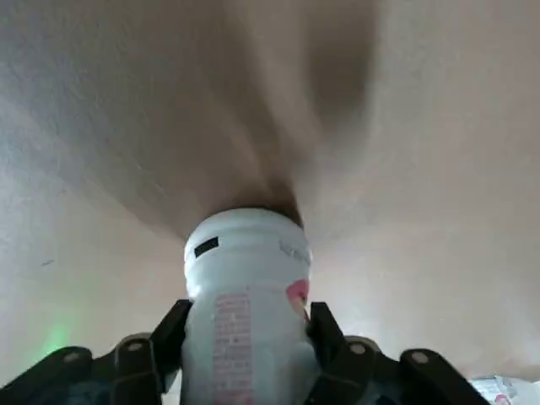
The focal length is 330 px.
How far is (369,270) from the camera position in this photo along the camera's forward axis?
212 mm

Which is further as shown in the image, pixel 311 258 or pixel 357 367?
pixel 311 258

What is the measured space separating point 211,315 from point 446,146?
0.110 meters

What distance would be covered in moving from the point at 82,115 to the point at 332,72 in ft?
0.263

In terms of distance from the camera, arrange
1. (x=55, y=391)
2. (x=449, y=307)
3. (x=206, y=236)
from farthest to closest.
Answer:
(x=449, y=307) > (x=206, y=236) > (x=55, y=391)

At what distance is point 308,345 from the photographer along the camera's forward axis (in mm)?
118

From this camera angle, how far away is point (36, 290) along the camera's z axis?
208mm

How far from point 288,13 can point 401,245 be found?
0.474ft

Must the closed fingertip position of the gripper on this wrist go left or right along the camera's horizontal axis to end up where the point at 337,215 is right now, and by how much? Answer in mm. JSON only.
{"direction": "right", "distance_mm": 40}

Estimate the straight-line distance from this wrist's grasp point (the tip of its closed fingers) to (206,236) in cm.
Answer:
4.5

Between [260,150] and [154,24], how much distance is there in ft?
0.174

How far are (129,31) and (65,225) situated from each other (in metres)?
0.106

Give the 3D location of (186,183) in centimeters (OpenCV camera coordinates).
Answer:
(-3.5, -1.0, 13.4)

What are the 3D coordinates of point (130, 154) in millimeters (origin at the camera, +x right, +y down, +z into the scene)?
(-52, -19, 120)

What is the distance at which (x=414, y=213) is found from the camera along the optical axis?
0.162 meters

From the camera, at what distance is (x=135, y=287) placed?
212 mm

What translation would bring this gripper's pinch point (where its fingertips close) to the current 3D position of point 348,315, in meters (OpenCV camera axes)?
(0.075, 0.044, 0.129)

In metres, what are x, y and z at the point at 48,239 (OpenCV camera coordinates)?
(-0.111, 0.016, 0.161)

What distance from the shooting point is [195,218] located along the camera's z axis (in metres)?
0.154

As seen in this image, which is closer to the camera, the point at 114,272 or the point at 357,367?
the point at 357,367

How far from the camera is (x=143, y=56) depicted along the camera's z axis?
9.1cm

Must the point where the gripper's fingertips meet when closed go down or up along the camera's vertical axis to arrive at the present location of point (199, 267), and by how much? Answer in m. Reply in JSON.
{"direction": "up", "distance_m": 0.025}

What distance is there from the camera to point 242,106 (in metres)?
0.106

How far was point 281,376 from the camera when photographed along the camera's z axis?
106 millimetres

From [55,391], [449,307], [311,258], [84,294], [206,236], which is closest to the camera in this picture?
[55,391]

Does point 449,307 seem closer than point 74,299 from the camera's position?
No

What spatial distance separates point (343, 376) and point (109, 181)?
0.110 meters
